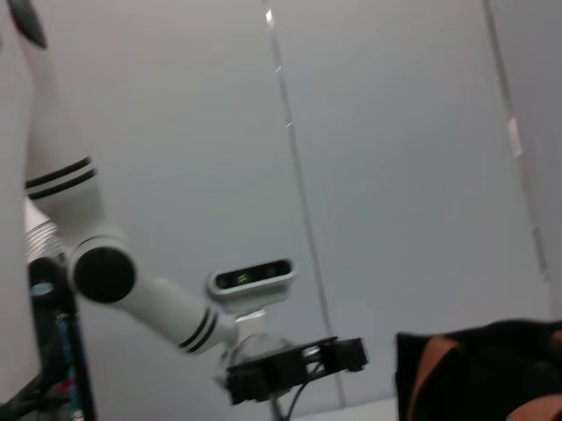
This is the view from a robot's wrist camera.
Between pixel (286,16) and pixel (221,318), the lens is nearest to pixel (221,318).
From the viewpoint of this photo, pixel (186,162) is 0.883 m away.
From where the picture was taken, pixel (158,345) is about 0.871 m away.
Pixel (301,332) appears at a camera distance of 0.899 m.
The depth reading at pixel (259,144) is 0.900 m.
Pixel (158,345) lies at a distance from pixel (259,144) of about 0.371 m.
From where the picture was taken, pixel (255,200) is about 0.895 m away.
